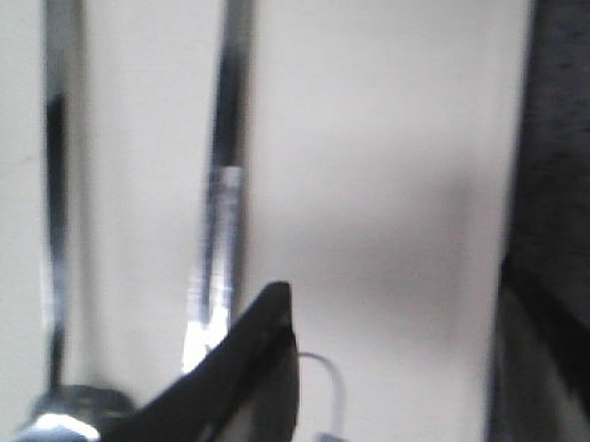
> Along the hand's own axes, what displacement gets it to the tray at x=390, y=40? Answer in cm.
left 0.2 centimetres; up 3.3 centimetres; forward 8.9 centimetres
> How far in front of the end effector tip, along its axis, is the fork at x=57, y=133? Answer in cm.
approx. 8.2 centimetres
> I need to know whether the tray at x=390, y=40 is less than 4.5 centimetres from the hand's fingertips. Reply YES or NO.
NO
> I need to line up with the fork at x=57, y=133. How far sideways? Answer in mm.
left 99 millimetres
